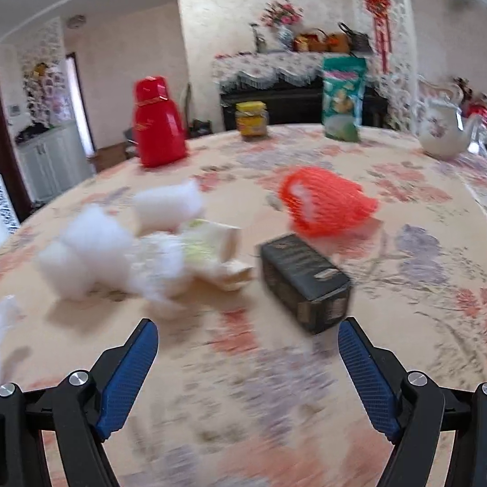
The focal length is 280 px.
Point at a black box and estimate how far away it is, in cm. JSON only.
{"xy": [312, 286], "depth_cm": 18.9}
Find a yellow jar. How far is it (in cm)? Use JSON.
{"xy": [252, 116], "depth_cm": 71.7}
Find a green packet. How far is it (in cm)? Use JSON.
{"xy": [344, 74], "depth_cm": 59.3}
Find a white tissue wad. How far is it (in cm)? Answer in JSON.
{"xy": [95, 236], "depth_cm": 23.3}
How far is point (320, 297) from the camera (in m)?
0.182
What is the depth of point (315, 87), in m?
2.132
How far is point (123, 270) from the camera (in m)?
0.260
